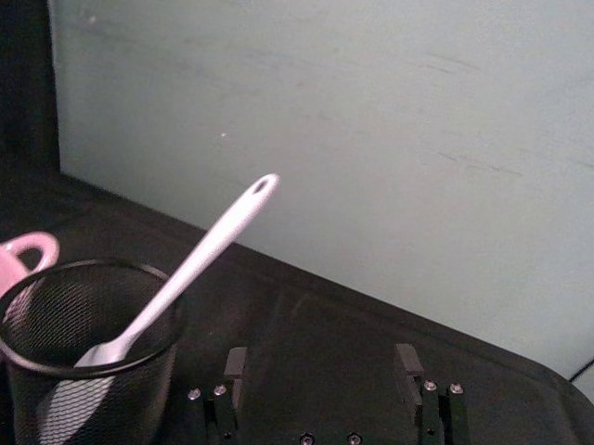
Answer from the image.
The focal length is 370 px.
Query: Is the surface at (342, 140) located more distant from the camera compared to the surface at (78, 405)?
Result: yep
Query: does the camera sit more than 300 millimeters from the surface at (304, 98)
Result: yep
Query: What's the spatial distance between the surface at (304, 98) and the surface at (78, 405)? Measure in millimeters.
Result: 611
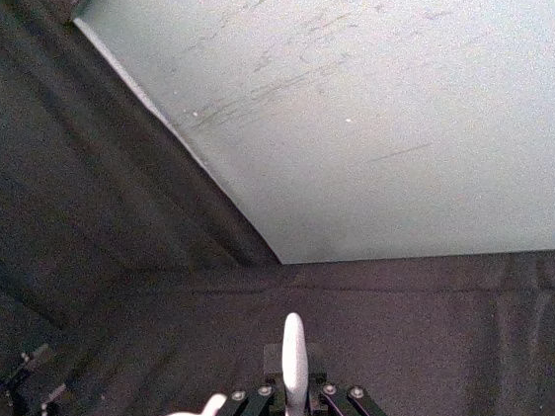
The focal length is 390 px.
Query: Is the surface at (476, 363) located more distant from the camera compared to the surface at (57, 274)?
Result: nope
Query: does the camera sit more than 250 millimeters from the surface at (534, 43)
Result: yep
Query: What's the spatial distance between the surface at (476, 363) and the surface at (57, 274)? Measure in millimeters.
Result: 860
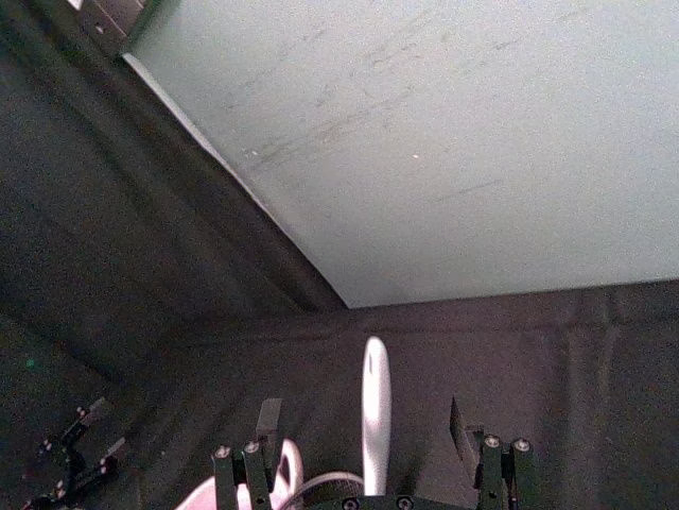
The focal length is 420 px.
Query: Is the surface at (180, 445) located more distant from the camera compared to the surface at (309, 77)?
Result: nope
Query: does the camera sit more than 600 millimeters from the surface at (215, 312)
Result: yep
Query: What's the spatial distance between the surface at (180, 445) and the surface at (180, 57)? Measure in millimeters.
Result: 663
